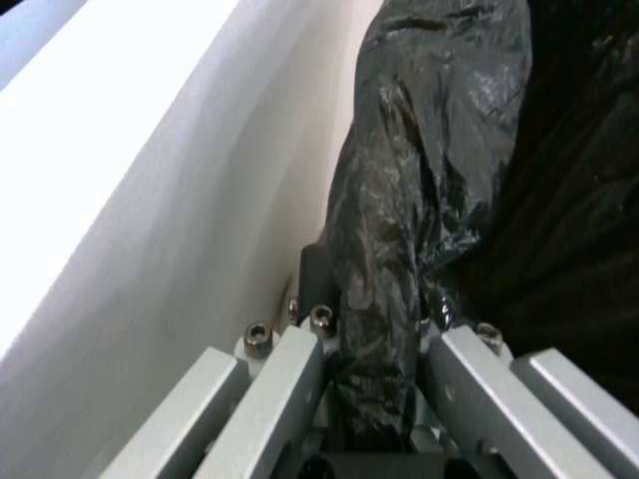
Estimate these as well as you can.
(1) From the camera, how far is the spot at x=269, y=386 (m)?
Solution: I'd estimate 0.074 m.
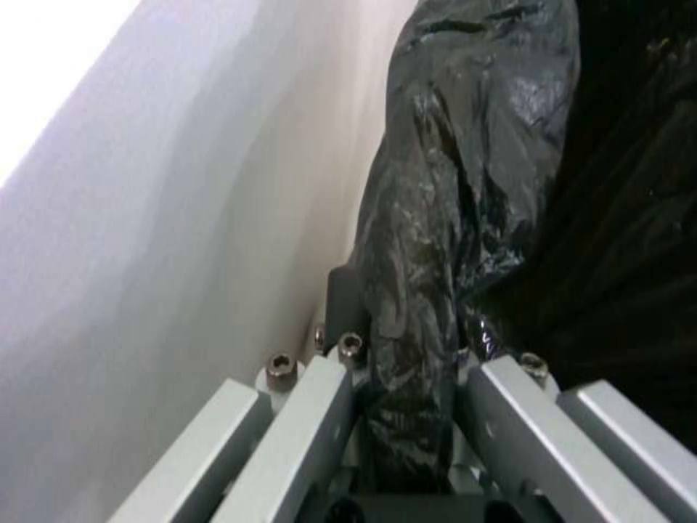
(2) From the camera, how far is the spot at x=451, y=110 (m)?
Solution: I'd estimate 0.099 m.
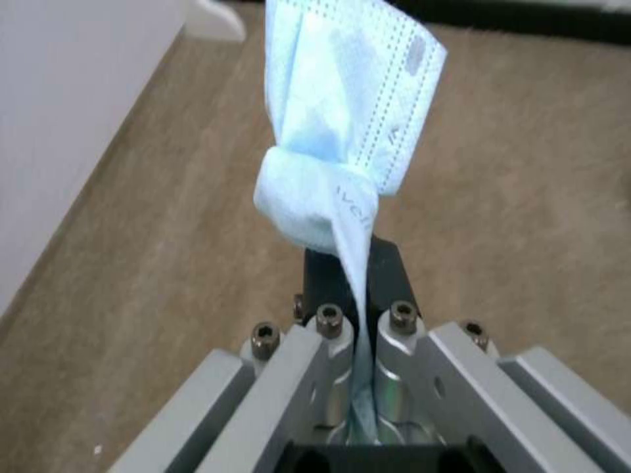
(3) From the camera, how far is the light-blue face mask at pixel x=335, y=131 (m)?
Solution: I'd estimate 0.113 m.
